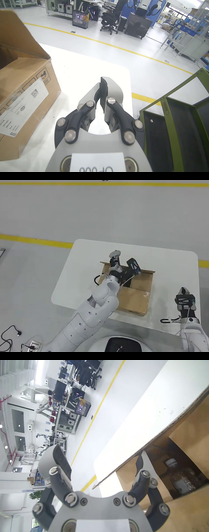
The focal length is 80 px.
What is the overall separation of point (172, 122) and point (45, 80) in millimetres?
776

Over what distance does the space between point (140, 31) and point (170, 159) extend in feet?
10.92

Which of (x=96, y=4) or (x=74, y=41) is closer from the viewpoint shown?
(x=74, y=41)

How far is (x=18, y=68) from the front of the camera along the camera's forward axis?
0.18 m

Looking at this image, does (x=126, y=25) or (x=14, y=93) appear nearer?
(x=14, y=93)

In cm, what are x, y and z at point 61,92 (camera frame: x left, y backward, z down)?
(16.2, -32.6, 3.8)

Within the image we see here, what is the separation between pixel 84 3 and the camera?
230.7cm

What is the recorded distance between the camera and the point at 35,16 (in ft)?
8.06

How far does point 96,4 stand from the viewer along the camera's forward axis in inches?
109.94

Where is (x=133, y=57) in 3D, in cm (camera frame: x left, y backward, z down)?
(-79.1, -187.2, -63.3)

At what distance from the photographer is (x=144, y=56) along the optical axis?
2.03 m

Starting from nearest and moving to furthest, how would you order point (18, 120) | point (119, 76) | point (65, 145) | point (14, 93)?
1. point (65, 145)
2. point (14, 93)
3. point (18, 120)
4. point (119, 76)

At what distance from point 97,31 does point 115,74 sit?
259.5cm

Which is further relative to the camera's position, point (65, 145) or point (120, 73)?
point (120, 73)

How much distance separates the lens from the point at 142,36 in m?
2.71

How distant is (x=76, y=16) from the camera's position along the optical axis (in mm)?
2292

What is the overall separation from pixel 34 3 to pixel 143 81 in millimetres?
5711

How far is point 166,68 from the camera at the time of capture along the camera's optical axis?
190.9cm

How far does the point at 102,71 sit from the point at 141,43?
2.87 m

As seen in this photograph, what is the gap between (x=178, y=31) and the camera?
83.75 inches

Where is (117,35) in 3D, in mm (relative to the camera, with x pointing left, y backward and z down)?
(-567, -2592, -1642)

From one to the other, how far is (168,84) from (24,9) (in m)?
5.84

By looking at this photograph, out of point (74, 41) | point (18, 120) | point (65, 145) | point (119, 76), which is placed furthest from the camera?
point (74, 41)
